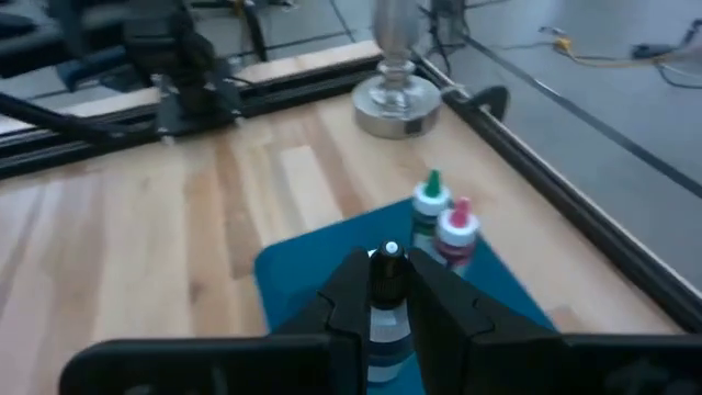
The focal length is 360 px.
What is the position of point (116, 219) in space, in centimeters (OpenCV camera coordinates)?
(-28.5, 2.4, 42.8)

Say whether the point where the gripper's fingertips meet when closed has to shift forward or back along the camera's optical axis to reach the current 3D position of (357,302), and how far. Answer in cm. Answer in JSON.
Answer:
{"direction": "back", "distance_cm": 3.9}

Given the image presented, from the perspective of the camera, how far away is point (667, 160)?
65.91 inches

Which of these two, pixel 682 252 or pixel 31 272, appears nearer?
pixel 31 272

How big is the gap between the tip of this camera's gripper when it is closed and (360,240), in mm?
223

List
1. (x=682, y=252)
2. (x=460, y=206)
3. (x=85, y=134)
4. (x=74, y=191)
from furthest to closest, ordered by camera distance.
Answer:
(x=682, y=252), (x=85, y=134), (x=74, y=191), (x=460, y=206)

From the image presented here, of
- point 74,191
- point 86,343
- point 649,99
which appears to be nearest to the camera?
point 86,343

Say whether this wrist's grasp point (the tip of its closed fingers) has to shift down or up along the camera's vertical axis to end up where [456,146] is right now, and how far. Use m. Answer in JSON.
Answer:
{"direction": "up", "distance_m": 0.091}

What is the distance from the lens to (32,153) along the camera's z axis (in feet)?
1.668

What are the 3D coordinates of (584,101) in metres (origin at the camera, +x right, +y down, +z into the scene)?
(1.351, -0.573, 2.049)

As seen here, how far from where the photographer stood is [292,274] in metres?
0.324

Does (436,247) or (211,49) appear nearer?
(436,247)

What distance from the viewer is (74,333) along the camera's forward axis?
1.082 feet

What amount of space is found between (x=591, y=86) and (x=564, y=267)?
232.9cm

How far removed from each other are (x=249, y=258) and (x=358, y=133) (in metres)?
0.242

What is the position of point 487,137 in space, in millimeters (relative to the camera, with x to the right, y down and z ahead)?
(185, -85, 484)

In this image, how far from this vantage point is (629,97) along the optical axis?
2.052 meters

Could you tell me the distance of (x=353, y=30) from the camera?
2.972m

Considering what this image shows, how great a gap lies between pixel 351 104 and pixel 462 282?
1.714ft

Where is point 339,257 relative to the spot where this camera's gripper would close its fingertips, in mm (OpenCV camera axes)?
(-22, 35, 225)

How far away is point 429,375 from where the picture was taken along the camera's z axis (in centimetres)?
8.0

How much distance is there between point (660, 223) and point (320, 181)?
1.630 m

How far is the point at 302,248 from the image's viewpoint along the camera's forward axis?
0.310 metres

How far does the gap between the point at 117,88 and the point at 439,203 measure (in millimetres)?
1735

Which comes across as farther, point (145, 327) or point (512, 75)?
point (512, 75)

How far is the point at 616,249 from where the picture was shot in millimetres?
339

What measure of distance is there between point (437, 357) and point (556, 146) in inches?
79.57
